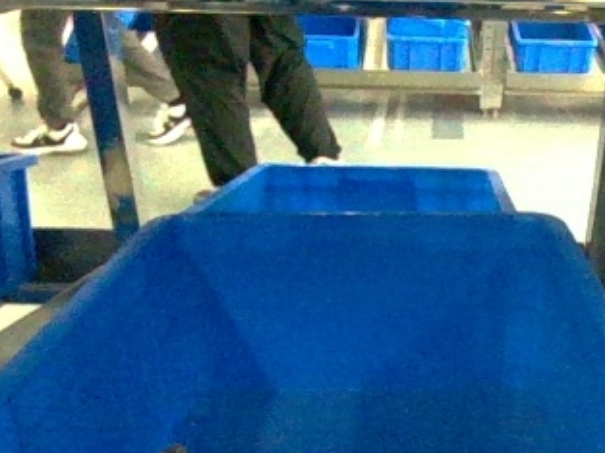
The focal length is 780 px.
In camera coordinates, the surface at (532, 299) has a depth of 0.612 m.
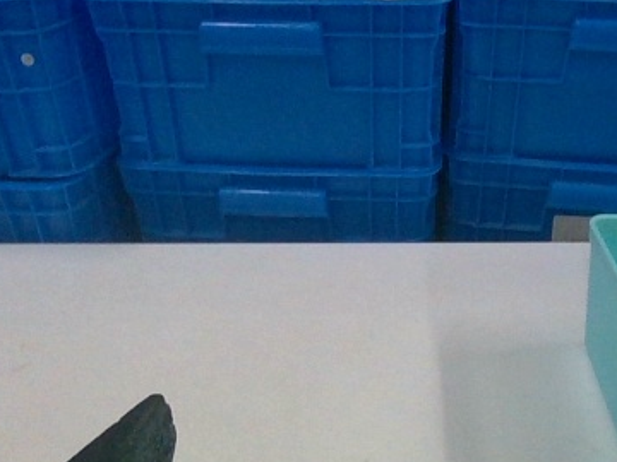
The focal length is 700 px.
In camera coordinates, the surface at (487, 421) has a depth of 0.428 m.
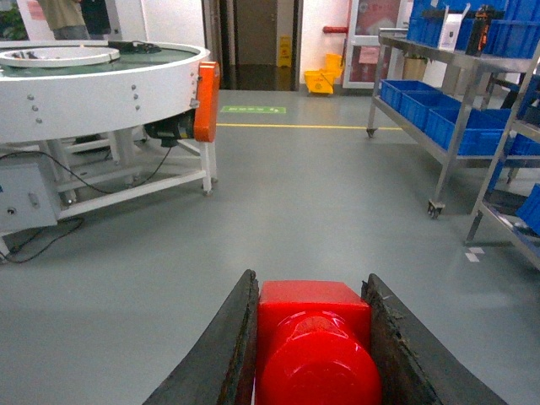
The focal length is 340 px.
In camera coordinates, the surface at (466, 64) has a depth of 1.714 m.
